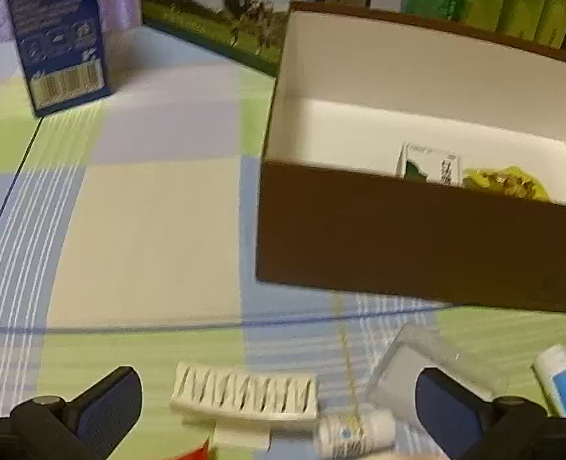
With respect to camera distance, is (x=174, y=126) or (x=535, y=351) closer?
(x=535, y=351)

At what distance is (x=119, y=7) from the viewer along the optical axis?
135.9 centimetres

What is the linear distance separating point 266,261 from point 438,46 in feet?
0.933

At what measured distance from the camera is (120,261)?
1.220ft

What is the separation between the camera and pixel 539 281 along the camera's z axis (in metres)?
0.335

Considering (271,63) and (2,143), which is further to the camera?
(271,63)

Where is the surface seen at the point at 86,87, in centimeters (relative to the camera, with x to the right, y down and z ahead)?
(-20.8, -15.3, 48.6)

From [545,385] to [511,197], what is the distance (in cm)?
14.5

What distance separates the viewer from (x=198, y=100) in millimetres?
514

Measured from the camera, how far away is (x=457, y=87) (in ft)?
1.597

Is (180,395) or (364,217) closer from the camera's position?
(180,395)

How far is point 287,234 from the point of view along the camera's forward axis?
32.2cm

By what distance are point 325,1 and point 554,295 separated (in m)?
0.347

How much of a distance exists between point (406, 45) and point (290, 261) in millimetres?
262

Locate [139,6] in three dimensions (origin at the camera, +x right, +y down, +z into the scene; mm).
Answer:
(-190, -300, 597)

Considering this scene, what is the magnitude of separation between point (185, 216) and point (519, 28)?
46.0 cm

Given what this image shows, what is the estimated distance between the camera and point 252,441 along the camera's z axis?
285mm

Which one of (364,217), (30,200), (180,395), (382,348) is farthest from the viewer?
(30,200)

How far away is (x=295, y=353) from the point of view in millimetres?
333

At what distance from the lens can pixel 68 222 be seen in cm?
39.2

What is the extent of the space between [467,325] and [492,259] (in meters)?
0.063

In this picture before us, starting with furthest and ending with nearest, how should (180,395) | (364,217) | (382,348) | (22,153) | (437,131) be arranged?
(437,131) → (22,153) → (382,348) → (364,217) → (180,395)

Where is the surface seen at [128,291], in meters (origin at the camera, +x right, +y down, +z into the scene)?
(-0.114, 0.045, 0.355)
